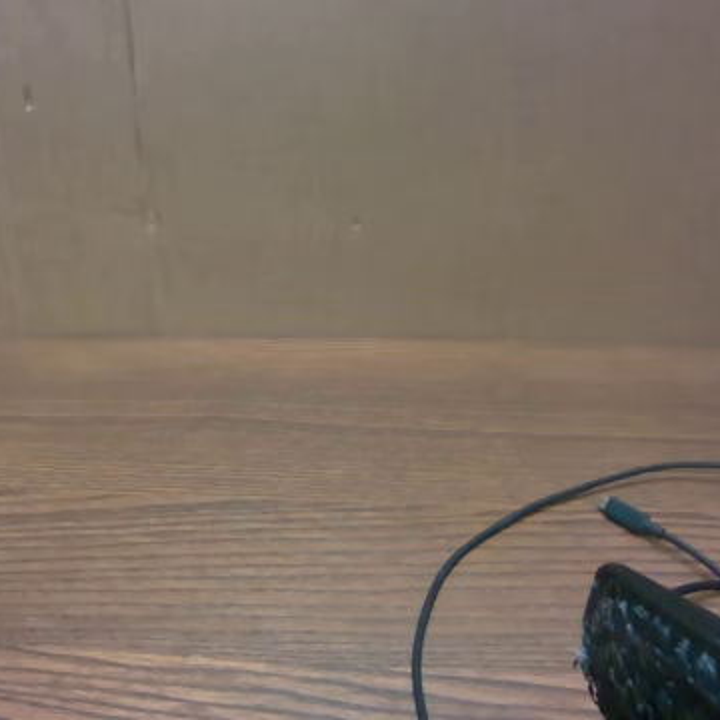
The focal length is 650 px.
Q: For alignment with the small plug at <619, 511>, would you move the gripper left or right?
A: right
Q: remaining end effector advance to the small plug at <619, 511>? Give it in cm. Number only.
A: 24.1
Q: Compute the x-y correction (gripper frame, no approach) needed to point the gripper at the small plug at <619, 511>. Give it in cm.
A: right 20.5, down 17.2
